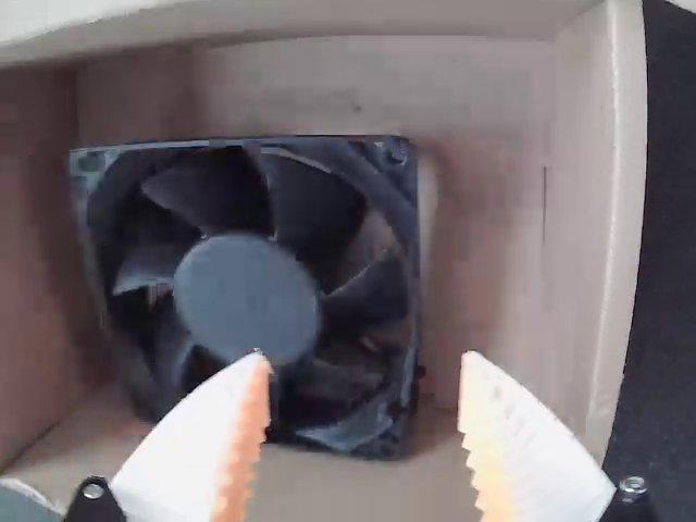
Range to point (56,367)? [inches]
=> 7.1 inches
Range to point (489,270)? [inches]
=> 7.0 inches
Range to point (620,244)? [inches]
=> 3.6 inches
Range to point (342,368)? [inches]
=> 6.9 inches
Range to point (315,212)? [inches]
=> 6.3 inches
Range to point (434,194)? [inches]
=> 6.9 inches
